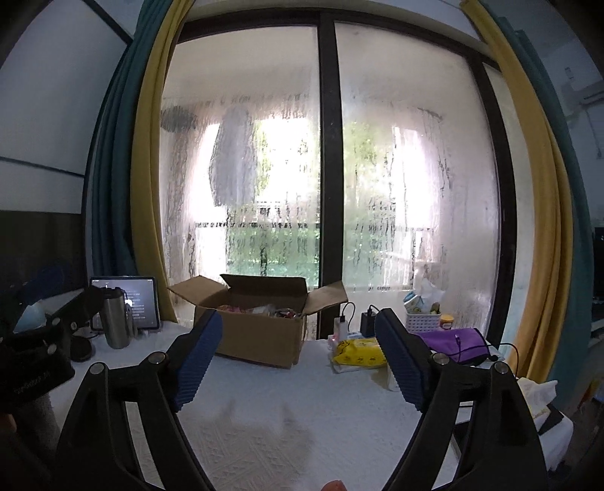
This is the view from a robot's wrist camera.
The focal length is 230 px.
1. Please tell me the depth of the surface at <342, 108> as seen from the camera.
70.7cm
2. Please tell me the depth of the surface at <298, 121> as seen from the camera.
74.6cm
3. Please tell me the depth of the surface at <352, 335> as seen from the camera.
62.6cm
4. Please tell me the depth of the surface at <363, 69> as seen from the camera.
69.2cm
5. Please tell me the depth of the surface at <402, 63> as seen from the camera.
68.4cm
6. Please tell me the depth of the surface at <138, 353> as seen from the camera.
45.1cm
